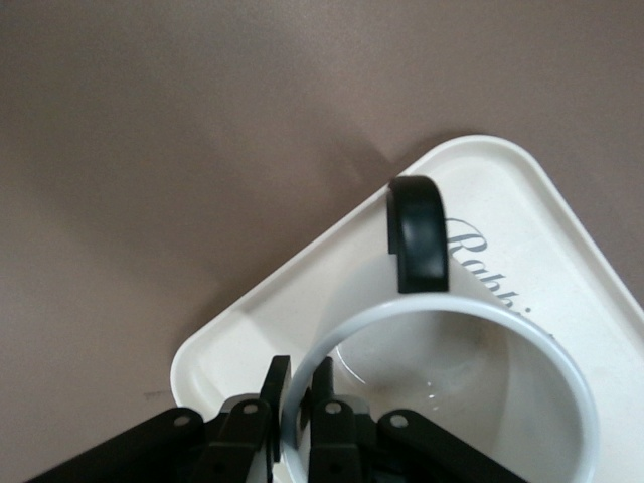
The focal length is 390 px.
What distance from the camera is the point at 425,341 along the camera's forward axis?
0.189m

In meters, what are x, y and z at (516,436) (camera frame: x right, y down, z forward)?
(0.072, 0.071, 0.145)

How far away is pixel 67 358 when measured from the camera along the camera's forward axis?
0.229 metres

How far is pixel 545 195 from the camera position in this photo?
0.579 ft

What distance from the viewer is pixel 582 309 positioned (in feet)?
0.619

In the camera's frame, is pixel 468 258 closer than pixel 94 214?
Yes

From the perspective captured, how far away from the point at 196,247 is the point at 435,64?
0.484 ft

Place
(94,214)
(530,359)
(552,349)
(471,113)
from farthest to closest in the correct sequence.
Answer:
(94,214)
(471,113)
(530,359)
(552,349)

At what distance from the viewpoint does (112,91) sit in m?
0.194

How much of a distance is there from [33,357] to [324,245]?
19.1 cm

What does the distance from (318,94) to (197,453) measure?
15.4 cm

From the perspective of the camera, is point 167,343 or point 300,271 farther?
point 167,343

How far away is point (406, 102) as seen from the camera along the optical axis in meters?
0.181

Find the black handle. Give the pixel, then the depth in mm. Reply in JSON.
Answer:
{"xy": [417, 232], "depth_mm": 115}

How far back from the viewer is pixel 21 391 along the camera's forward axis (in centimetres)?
23.8

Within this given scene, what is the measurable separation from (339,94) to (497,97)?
72mm

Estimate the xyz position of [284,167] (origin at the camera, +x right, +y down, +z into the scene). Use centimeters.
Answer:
(-2.0, -3.9, 19.3)

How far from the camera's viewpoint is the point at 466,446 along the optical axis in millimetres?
99
